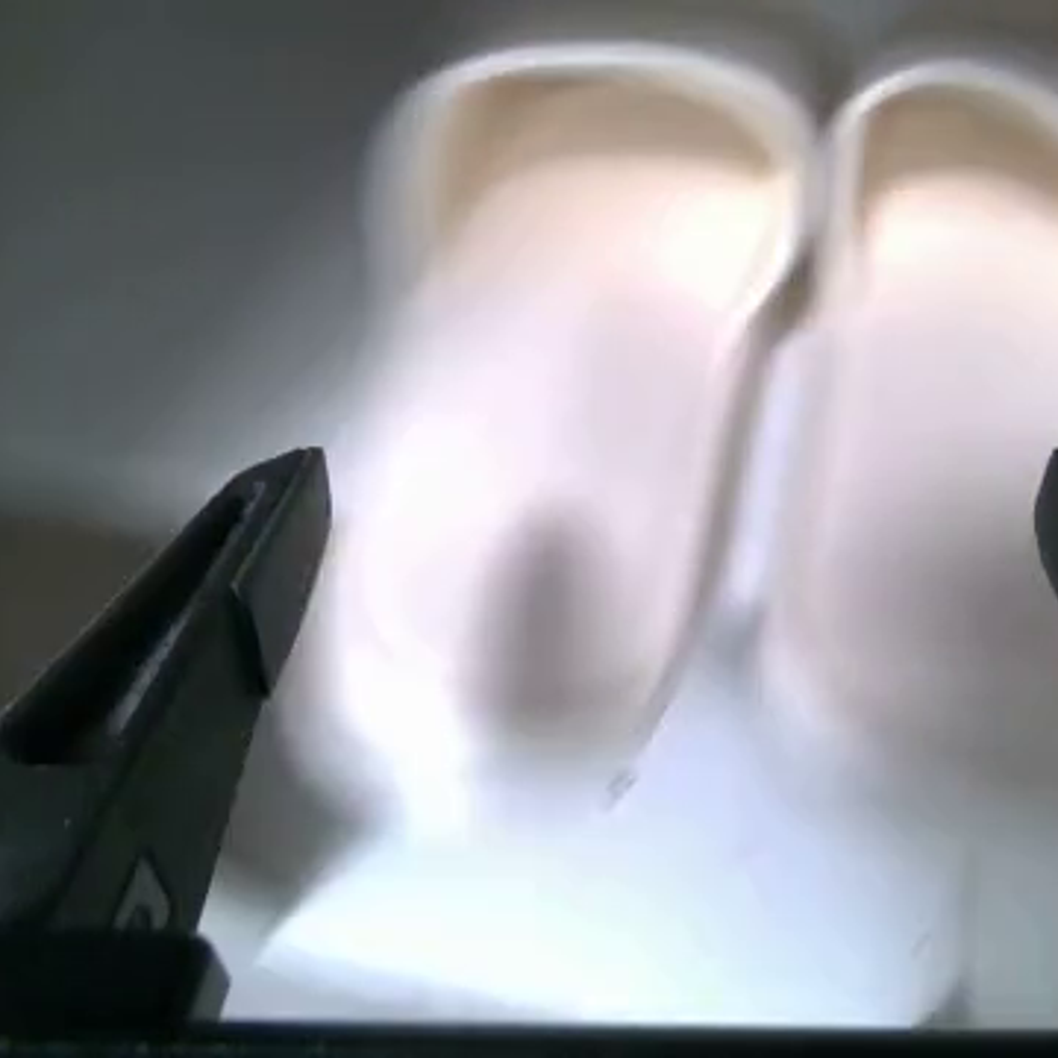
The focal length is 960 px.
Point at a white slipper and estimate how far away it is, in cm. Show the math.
Location: (592, 163)
Edge pixels: (371, 408), (732, 456)
Size in the image = sqrt((732 - 371)**2 + (456 - 408)**2) = 364 px
Real size ~ 7.9 cm
Distance from the camera = focal length * real size / size in the image = 960 * 7.9 / 364 = 20.8 cm
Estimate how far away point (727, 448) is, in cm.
19.9
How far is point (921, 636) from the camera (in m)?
0.176
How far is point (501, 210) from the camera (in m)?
0.225
